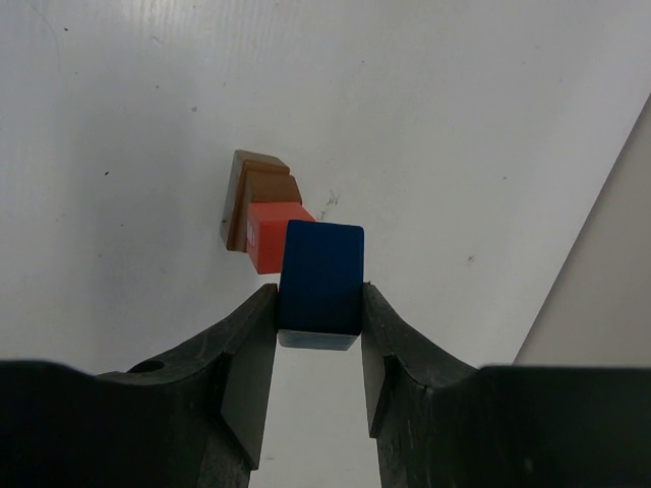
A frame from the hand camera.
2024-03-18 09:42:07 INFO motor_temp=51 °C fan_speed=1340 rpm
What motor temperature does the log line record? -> The log line records a motor temperature of 51 °C.
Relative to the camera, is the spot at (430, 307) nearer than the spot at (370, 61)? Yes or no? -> no
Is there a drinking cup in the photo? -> No, there isn't
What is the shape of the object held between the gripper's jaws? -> A rectangular block
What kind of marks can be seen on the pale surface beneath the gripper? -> The surface has small dark specks and faint scuffs scattered across it.
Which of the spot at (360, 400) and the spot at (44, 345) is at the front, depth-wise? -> spot at (44, 345)
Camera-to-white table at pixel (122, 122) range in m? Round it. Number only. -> 0.23
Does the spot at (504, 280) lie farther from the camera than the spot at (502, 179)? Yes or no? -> yes
